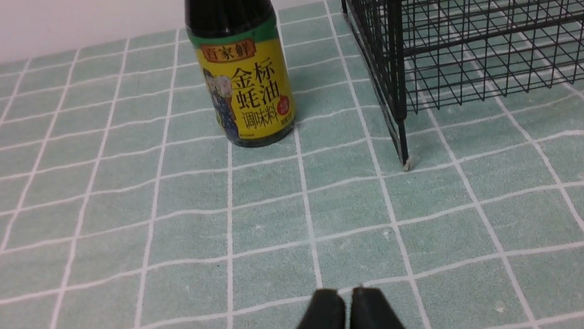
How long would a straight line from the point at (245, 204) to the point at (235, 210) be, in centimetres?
0.7
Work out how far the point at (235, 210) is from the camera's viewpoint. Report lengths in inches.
13.8
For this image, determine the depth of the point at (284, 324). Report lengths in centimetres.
27.6
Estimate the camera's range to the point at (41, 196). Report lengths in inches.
15.6
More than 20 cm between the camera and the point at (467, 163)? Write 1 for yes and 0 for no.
1
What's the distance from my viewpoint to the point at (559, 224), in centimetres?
29.6
